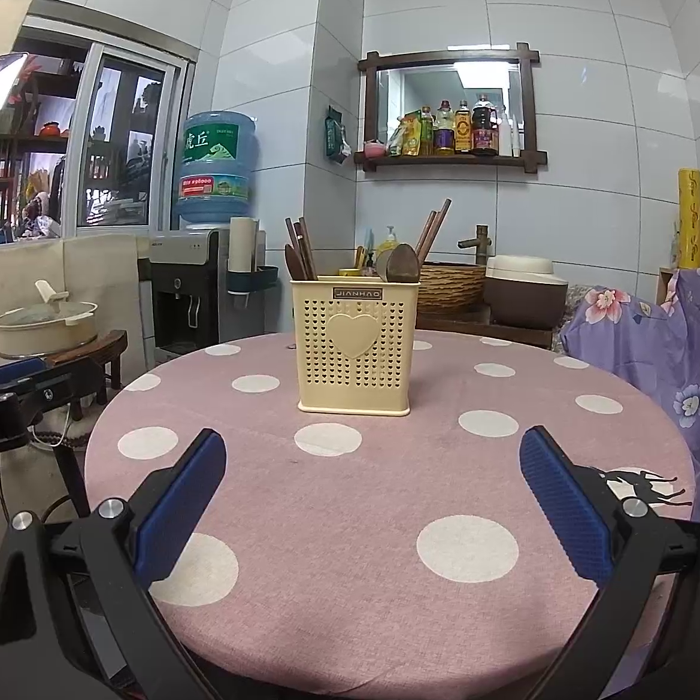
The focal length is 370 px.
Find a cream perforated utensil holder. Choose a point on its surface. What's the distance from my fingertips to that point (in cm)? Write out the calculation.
Where the fingertips would meet: at (375, 427), depth ≈ 12.9 cm
Cream perforated utensil holder: at (353, 324), depth ≈ 40.0 cm
Forward = object depth - fingertip depth = 40.0 - 12.9 = 27.1 cm
Right of the fingertips ≈ -2.2 cm
Down from the fingertips ≈ -3.8 cm
Straight-line distance = √(forward² + right² + down²) = √(27.1² + (-2.2)² + (-3.8)²) = 27.5 cm
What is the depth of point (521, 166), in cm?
123.8
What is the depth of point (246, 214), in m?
1.20
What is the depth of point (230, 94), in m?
1.20
